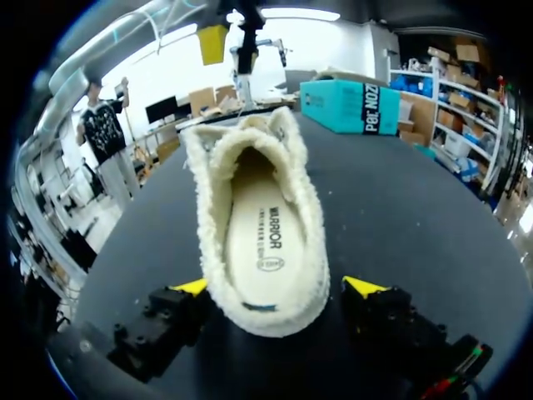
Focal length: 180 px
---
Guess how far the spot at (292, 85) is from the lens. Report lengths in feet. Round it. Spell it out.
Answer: Eight feet.
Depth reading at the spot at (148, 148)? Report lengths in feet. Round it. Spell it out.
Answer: Nine feet.
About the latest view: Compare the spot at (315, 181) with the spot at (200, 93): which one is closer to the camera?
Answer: The spot at (315, 181).
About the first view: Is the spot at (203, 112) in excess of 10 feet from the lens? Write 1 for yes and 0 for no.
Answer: 0
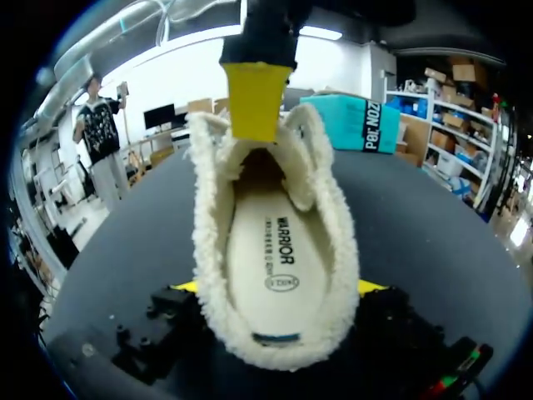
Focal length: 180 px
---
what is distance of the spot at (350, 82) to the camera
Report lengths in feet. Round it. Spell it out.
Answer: Ten feet.
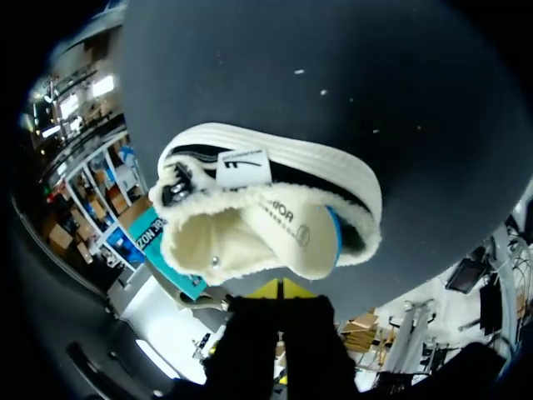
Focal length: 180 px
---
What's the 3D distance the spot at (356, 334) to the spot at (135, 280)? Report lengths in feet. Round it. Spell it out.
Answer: Sixteen feet.
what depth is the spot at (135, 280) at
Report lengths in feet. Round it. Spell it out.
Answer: Ten feet.
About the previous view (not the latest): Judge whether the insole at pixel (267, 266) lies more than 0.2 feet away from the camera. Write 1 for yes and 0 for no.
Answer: 1
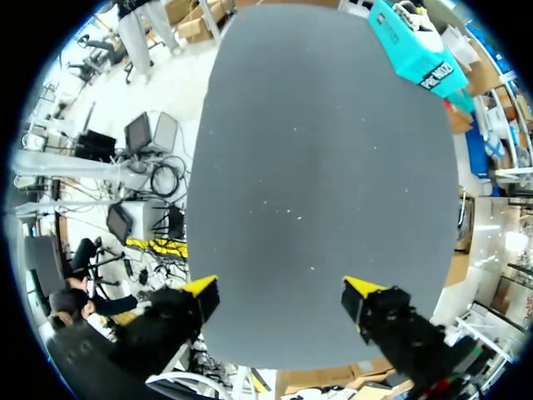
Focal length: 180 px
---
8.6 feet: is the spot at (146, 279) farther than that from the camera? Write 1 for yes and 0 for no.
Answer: 0
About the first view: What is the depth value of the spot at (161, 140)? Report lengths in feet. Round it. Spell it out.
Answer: Nine feet.
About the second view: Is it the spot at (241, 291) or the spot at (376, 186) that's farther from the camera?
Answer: The spot at (376, 186).
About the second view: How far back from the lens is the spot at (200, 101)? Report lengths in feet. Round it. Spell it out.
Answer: Five feet.
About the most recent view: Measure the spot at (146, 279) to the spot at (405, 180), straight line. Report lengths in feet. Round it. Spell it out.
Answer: Six feet.
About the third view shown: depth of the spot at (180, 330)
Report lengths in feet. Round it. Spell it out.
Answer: Nine feet.
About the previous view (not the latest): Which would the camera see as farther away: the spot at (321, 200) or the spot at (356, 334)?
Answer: The spot at (356, 334).
